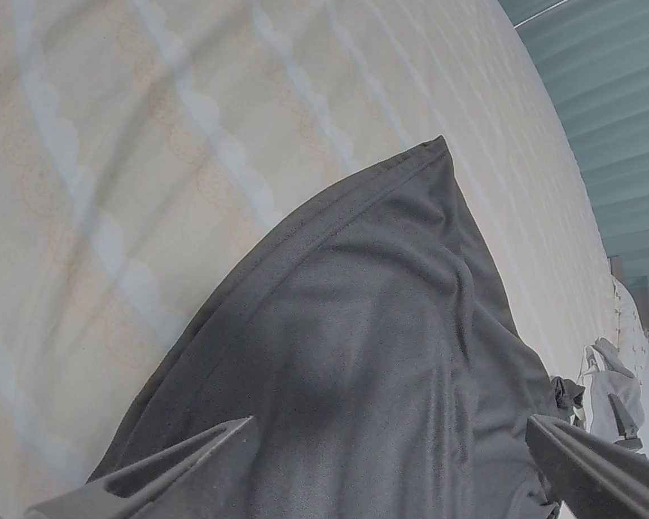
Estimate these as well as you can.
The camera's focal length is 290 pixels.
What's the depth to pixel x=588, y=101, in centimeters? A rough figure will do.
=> 90 cm
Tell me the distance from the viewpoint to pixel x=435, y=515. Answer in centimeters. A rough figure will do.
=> 17 cm
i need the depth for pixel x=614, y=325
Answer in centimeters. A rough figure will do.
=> 78 cm
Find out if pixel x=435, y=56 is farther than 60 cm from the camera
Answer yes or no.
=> no
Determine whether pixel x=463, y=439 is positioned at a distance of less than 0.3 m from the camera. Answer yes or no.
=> yes
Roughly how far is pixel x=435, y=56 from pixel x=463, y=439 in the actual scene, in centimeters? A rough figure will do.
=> 43 cm
